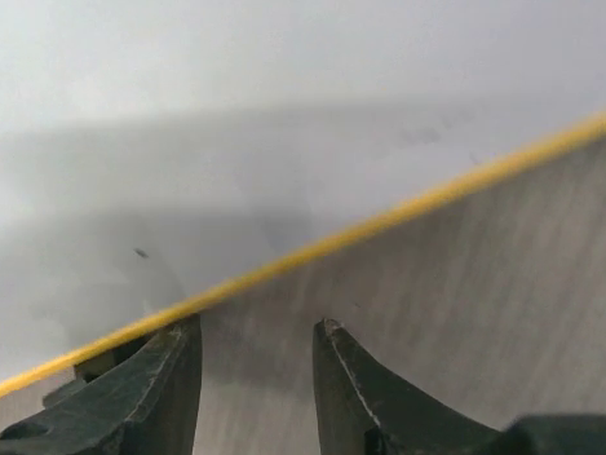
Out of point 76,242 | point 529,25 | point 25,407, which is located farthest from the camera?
point 25,407

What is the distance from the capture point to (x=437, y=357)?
150 millimetres

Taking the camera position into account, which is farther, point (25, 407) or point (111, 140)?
point (25, 407)

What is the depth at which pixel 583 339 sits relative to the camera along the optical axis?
144 millimetres

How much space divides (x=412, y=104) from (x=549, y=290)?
0.057m

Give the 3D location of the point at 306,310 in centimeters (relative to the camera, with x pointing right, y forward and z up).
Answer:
(0.1, 14.8, -2.2)

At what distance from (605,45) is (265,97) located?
0.242 ft

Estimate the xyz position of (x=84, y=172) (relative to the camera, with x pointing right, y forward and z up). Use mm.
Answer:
(-56, 140, 14)

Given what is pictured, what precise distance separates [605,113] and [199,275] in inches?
4.09

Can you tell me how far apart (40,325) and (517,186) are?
133 millimetres

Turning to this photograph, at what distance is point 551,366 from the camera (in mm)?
148

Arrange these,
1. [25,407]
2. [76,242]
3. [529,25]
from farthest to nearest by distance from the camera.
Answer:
[25,407], [76,242], [529,25]

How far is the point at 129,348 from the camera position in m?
0.156

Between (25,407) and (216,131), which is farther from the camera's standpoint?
(25,407)

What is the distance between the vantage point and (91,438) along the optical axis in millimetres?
67

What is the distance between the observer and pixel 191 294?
0.493ft

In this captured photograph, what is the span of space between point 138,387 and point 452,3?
0.332 ft

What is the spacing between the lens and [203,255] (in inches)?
5.77

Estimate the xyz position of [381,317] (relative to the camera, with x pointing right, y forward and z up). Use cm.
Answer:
(2.0, 14.7, -2.4)

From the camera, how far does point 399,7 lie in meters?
0.126

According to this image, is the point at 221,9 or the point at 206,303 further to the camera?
the point at 206,303

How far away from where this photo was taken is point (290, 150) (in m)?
0.138

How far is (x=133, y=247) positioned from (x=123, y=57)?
1.88 inches
